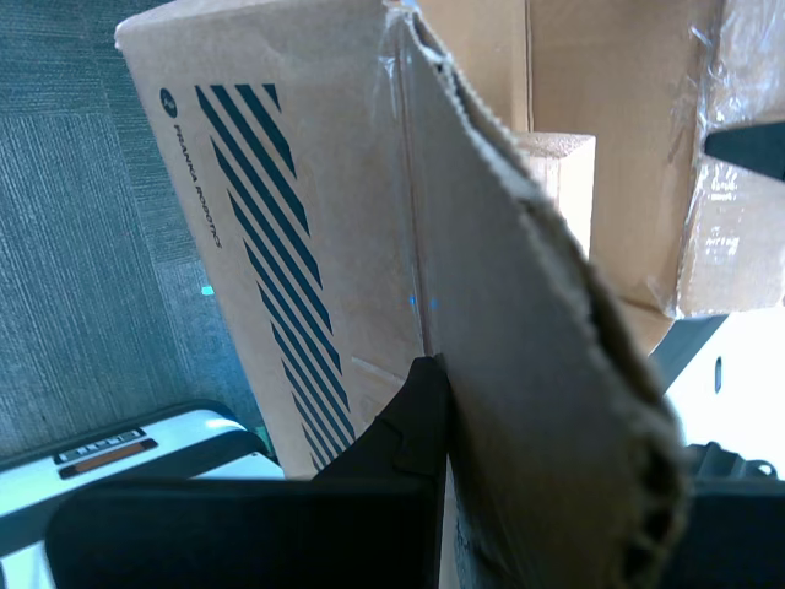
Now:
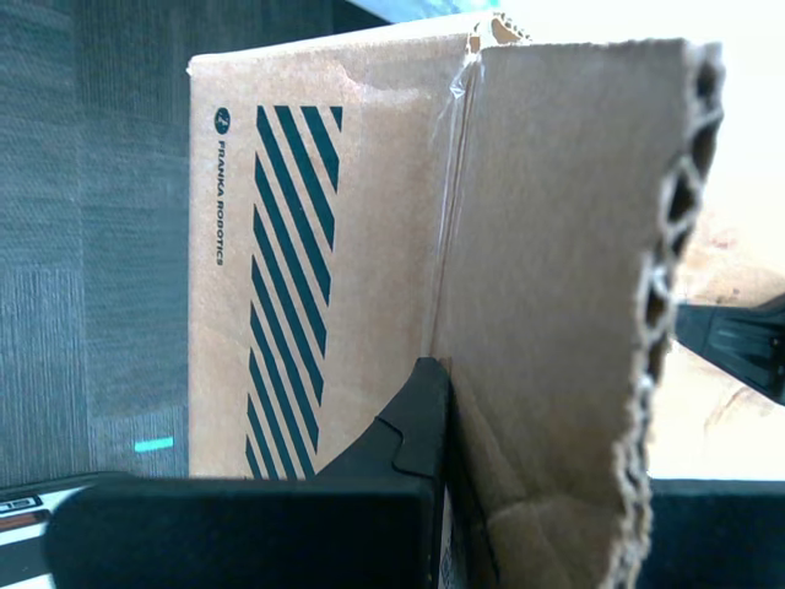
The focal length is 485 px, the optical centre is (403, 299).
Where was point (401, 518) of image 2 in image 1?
on the gripper
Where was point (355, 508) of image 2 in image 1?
on the gripper
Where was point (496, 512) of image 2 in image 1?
on the gripper
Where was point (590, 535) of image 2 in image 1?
on the gripper
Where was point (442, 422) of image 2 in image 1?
on the gripper
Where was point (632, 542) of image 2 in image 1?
on the gripper
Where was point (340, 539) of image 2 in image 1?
on the gripper
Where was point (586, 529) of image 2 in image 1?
on the gripper
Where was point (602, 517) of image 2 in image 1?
on the gripper
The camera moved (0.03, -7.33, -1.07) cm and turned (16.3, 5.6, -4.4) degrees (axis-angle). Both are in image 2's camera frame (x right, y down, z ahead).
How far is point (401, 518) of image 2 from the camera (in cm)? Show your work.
Match in image 1: it moves with the camera, so can't triangulate
Estimated depth: about 3.5 cm
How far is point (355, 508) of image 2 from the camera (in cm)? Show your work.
Match in image 1: it moves with the camera, so can't triangulate
Estimated depth: about 3.5 cm
